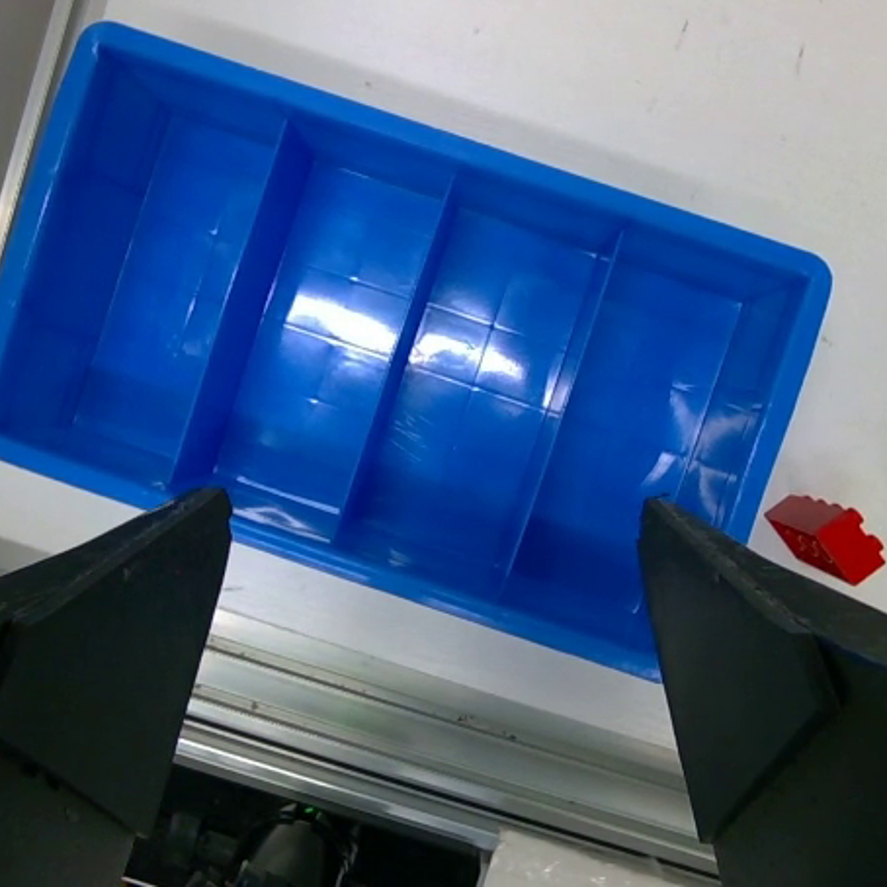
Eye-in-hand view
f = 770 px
- If we moved the red lego @ (825, 536) instead of the camera, which way sideways would it need to go to be horizontally centred in the photo?
[a] right [b] left
- [b]
- In the picture, would the red lego @ (825, 536) be moved right or left to get to the shallow bright-blue plastic tray @ (440, 350)?
[a] right [b] left
- [b]
- width of the shallow bright-blue plastic tray @ (440, 350) less than 300 millimetres?
[a] Yes [b] No
- [a]
